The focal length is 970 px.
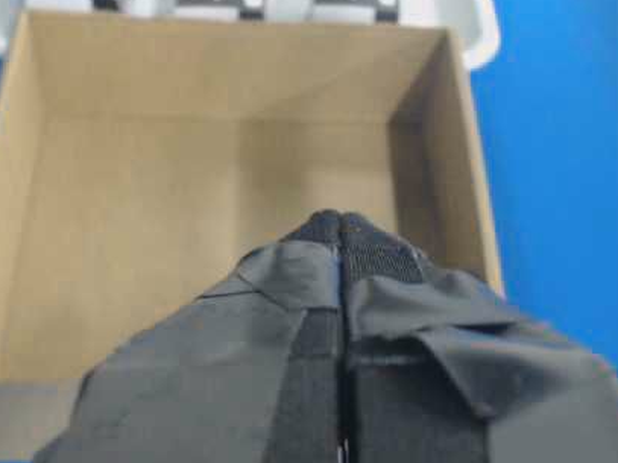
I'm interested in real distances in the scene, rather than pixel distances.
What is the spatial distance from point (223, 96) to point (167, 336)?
0.44 metres

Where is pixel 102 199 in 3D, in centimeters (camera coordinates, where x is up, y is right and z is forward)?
(1.6, -10.4, 49.2)

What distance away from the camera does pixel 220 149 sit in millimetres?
518

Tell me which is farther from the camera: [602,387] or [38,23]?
[38,23]

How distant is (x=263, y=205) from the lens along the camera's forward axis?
1.623ft

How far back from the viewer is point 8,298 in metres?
0.45

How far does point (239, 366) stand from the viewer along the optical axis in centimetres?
7.8

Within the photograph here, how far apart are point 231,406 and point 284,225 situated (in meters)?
0.42

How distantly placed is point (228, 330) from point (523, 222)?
1.422 ft

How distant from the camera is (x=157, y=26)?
47.7cm

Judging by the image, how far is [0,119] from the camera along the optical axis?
43.8cm

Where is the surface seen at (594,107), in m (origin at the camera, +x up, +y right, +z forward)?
(0.074, 0.169, 0.562)

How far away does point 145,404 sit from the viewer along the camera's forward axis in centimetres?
7.3

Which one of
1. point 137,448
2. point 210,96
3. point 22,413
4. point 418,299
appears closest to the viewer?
point 137,448

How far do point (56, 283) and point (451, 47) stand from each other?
0.22m

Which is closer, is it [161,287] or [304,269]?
[304,269]

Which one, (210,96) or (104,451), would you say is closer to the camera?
(104,451)

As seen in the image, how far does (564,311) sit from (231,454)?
42.3 cm

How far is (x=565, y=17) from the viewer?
0.61 m

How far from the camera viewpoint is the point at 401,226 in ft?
1.61

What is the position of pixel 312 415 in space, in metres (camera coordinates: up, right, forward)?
(-0.014, 0.000, 0.073)

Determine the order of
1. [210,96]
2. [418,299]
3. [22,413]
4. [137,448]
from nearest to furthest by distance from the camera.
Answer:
[137,448] < [418,299] < [22,413] < [210,96]

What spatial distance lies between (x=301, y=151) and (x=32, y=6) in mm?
158
